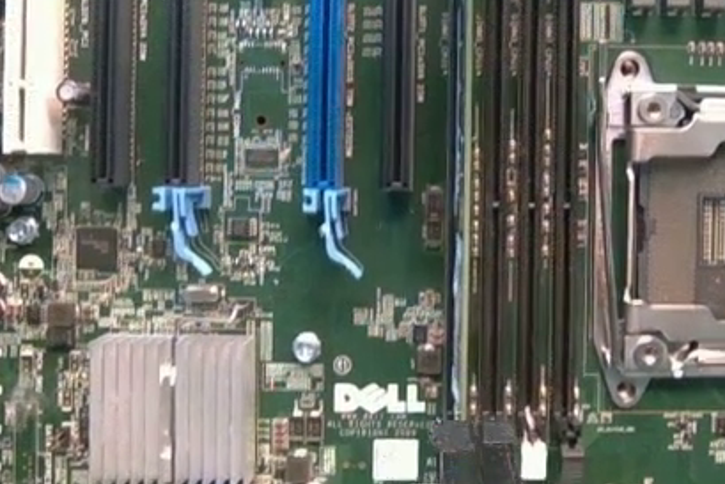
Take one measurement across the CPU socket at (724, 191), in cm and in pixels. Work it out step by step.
Actual size: about 8.4 cm
Opposite edges: (724, 87), (724, 378)
Size in pixels = 378 - 87 = 291 px
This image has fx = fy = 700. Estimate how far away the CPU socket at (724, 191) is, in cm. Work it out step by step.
Depth = focal length * actual size / size in pixels = 700 * 8.4 / 291 = 20.2 cm
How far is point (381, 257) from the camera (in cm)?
20.4
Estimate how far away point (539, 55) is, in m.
0.203
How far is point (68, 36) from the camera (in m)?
0.201
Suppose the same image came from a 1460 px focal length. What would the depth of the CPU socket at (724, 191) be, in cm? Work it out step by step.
Depth = focal length * actual size / size in pixels = 1460 * 8.4 / 291 = 42.1 cm
